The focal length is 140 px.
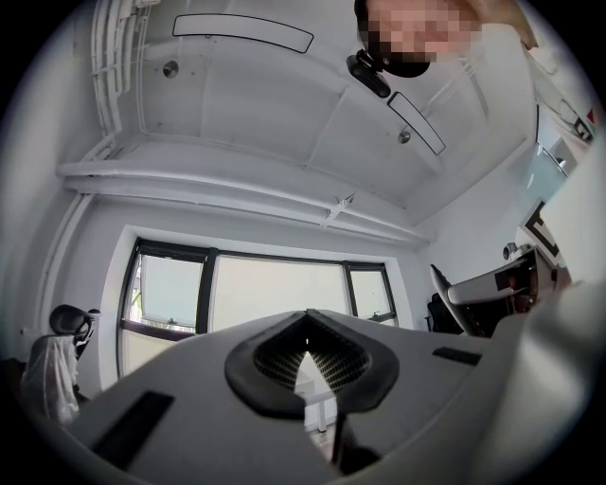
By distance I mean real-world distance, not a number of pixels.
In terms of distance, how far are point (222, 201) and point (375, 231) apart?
1.716m

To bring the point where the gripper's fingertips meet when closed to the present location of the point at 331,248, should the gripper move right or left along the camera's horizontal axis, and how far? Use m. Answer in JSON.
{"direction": "right", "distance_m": 0.314}

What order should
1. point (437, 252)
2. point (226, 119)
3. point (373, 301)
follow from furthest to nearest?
point (437, 252), point (373, 301), point (226, 119)

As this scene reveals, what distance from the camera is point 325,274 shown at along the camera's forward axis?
73.30 inches

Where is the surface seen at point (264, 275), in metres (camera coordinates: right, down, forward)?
(-0.444, 0.375, 1.542)

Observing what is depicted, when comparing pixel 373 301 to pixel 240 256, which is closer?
pixel 240 256

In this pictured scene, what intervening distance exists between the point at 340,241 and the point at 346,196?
2.575 ft

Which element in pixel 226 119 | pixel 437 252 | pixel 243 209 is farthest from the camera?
pixel 437 252

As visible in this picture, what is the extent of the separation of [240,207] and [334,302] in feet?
5.034

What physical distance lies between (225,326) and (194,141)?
7.446 ft

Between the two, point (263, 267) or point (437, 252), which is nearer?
point (263, 267)

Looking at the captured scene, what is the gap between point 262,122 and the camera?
4.937 ft

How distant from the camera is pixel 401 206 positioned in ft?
9.789

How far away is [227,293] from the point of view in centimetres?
129.7

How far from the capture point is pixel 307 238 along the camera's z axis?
61.98 inches

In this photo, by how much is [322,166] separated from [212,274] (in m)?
2.156

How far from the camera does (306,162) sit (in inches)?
80.11

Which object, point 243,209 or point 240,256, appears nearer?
point 243,209

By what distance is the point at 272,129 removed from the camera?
1.598 metres

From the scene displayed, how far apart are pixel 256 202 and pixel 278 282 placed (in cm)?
91.5

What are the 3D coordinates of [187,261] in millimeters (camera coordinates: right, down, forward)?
(-1233, 213, 1247)

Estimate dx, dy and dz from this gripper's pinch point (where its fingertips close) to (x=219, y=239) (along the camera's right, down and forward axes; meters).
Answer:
(-0.784, -0.077, 1.079)

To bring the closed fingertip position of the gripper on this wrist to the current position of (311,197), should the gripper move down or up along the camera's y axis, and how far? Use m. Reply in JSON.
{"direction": "up", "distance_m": 0.417}

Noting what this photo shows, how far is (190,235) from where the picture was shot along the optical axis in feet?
3.556

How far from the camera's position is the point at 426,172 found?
2.308 m

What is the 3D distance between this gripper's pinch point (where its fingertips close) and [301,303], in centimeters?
158.8

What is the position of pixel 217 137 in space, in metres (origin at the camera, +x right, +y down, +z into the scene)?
(-1.200, -1.435, 1.532)
